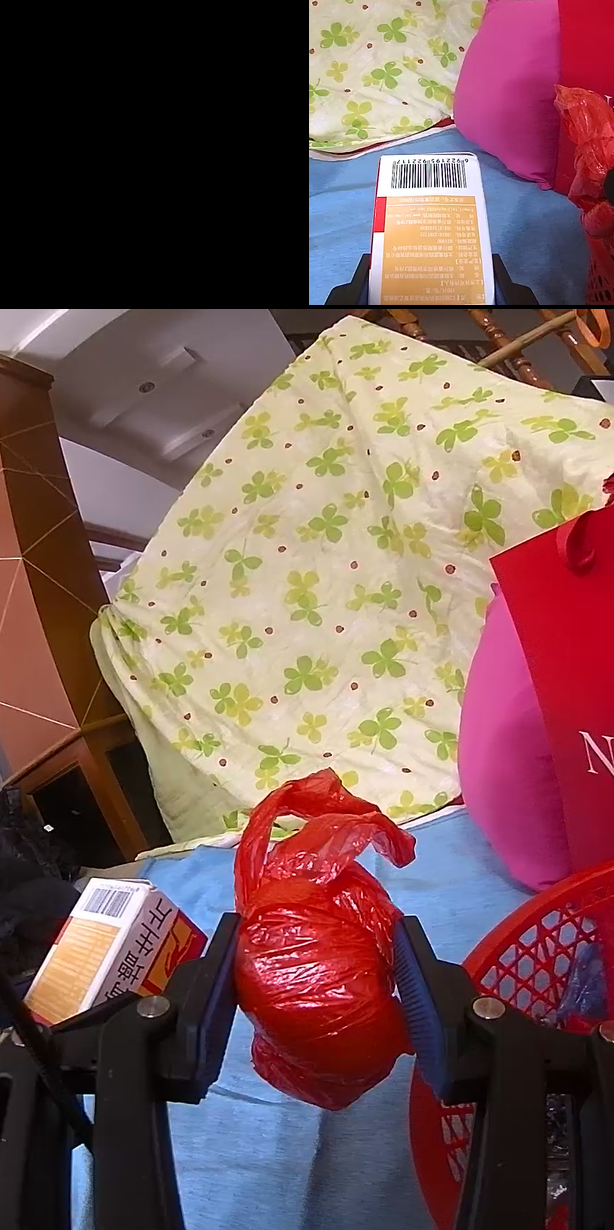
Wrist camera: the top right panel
How far away from the viewer does the spot at pixel (x=513, y=264) sit (cm)?
About 34.8 cm
In terms of distance from the camera, by what margin does the spot at pixel (x=569, y=180) exceed the medicine box at (x=431, y=241) (cm)?
About 33.8 cm
Depth to the spot at pixel (x=448, y=233), please. Use cm.
About 10.5 cm
